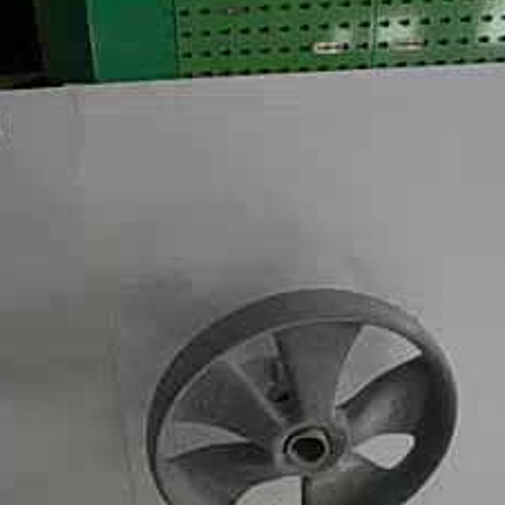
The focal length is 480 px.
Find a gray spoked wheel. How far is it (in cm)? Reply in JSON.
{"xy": [300, 432], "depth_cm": 42.2}
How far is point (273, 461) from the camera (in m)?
0.45
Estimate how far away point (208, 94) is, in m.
0.42
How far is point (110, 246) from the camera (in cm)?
48.2
